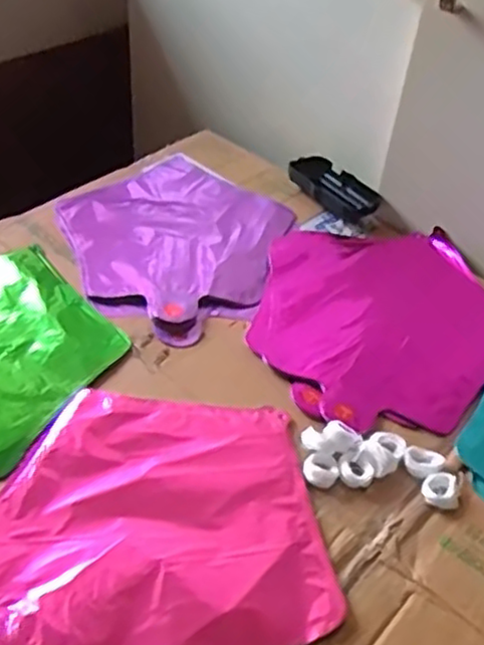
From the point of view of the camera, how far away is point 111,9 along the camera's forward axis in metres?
1.283

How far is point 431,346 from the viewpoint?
0.626 metres

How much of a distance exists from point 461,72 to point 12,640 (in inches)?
23.18

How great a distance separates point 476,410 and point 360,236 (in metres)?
0.246

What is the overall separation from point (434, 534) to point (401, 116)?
41.9 cm

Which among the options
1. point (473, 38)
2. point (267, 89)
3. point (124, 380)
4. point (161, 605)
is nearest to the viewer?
point (161, 605)

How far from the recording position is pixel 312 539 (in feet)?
1.575

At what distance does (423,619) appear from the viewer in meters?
0.453

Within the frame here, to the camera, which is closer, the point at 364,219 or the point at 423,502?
the point at 423,502

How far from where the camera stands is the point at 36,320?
600mm

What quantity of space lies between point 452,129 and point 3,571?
55.0 cm

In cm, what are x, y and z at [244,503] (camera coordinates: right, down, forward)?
(0.1, 12.6, 49.4)

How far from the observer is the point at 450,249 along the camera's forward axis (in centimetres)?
74.1

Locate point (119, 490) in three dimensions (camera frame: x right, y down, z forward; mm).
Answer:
(-86, 118, 494)

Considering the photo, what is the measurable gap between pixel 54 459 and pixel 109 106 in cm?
70.2

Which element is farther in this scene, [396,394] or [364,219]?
[364,219]

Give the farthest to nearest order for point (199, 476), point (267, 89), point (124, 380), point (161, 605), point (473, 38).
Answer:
point (267, 89), point (473, 38), point (124, 380), point (199, 476), point (161, 605)

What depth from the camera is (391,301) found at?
26.21 inches

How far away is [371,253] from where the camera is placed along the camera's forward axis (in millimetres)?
726

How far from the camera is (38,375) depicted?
1.840 feet

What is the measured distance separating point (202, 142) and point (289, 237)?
0.221 m

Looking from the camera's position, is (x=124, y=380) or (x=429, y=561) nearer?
(x=429, y=561)

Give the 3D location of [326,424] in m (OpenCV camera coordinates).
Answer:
(0.064, 0.077, 0.536)
